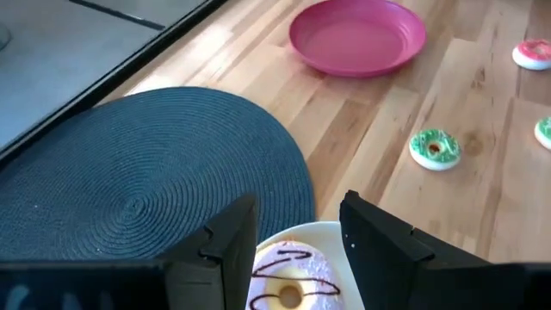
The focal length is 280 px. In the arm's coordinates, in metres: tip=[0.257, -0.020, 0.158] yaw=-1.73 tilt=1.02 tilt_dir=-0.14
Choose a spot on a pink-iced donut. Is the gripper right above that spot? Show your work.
Pink-iced donut: pixel (288, 280)
Spot straight below the gripper: (297, 294)
Gap right in the picture ≈ -0.007 m
Gap up in the picture ≈ 0.010 m
Picture right, in the arm's axes = (cos(yaw), sin(yaw)) = (cos(-1.73), sin(-1.73)) = (-0.159, -0.987)
Picture up, in the arm's axes = (-sin(yaw), cos(yaw)) = (0.987, -0.159)
Move = gap right · picture right + gap up · picture up = -0.007 · (-0.159, -0.987) + 0.010 · (0.987, -0.159) = (0.011, 0.005) m
New position = tip + move = (0.257, -0.020) + (0.011, 0.005) = (0.268, -0.015) m
Length of the move = √(0.011² + 0.005²) = 0.012 m
Lined up (within 0.02 m)? 0.012 < 0.02, so yes
